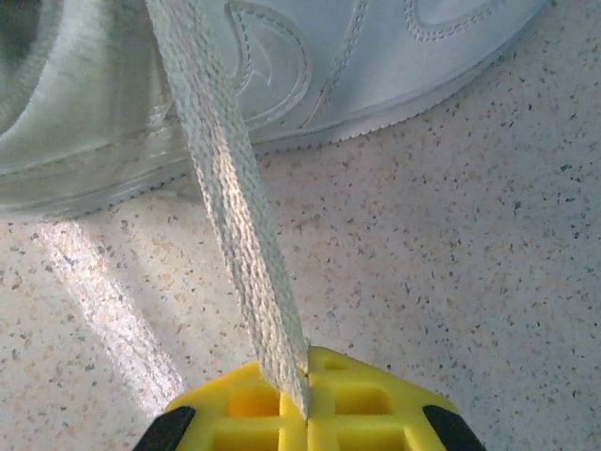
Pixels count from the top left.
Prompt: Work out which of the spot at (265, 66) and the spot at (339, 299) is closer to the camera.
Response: The spot at (265, 66).

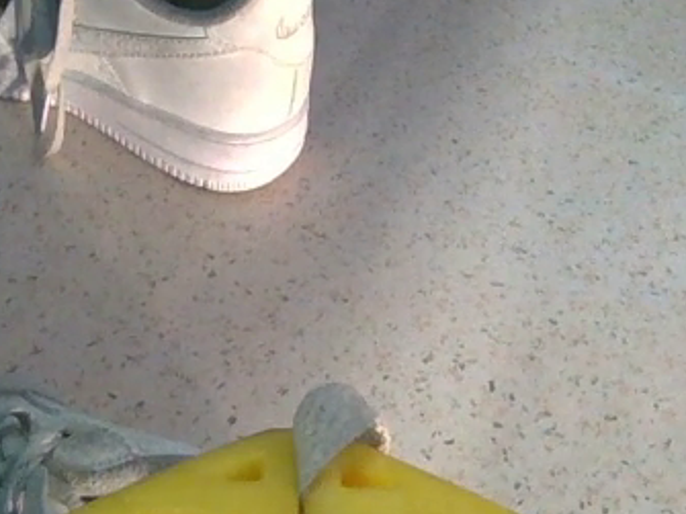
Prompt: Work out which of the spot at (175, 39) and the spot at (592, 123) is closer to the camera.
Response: The spot at (175, 39).

